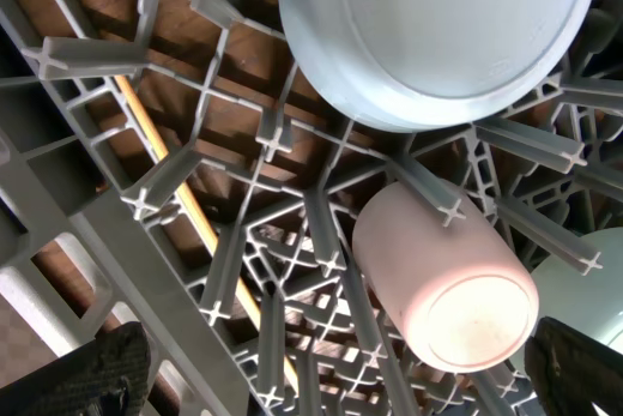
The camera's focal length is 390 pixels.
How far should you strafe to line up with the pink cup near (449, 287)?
Just about 5 centimetres to the right.
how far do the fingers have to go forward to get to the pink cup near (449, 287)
The pink cup near (449, 287): 5 centimetres.
